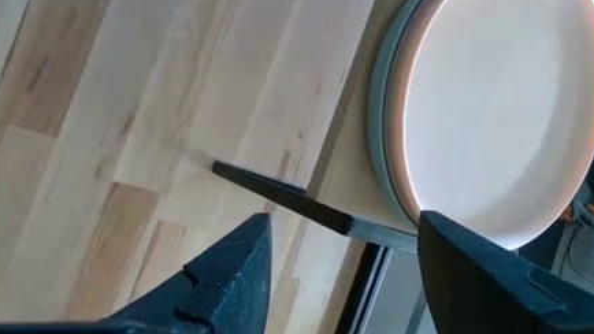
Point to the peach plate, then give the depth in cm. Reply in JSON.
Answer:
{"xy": [498, 86], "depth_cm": 28.7}

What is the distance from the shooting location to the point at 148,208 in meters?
0.355

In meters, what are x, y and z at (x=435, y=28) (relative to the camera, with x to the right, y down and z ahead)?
(0.076, -0.076, 0.239)

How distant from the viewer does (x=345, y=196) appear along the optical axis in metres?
0.264

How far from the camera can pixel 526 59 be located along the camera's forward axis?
295 mm

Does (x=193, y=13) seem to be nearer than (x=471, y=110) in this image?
No

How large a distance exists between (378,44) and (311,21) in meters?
0.161

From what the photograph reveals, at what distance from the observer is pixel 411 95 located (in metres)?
0.238

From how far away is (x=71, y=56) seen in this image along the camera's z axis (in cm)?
30.5

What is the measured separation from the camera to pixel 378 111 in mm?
245

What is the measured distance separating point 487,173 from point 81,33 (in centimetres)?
29.2

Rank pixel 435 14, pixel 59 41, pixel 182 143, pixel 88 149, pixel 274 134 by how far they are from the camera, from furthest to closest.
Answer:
pixel 274 134 > pixel 182 143 > pixel 88 149 > pixel 59 41 > pixel 435 14

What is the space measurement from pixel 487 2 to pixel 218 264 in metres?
0.249

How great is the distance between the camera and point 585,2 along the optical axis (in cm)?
28.8

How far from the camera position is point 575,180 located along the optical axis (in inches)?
12.15

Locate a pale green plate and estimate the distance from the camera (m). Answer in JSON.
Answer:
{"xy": [386, 71], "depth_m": 0.237}

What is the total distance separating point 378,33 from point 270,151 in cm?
17.7

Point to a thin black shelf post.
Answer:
(288, 199)

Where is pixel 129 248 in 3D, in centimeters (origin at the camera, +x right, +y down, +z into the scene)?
(-13.1, 6.4, 35.4)
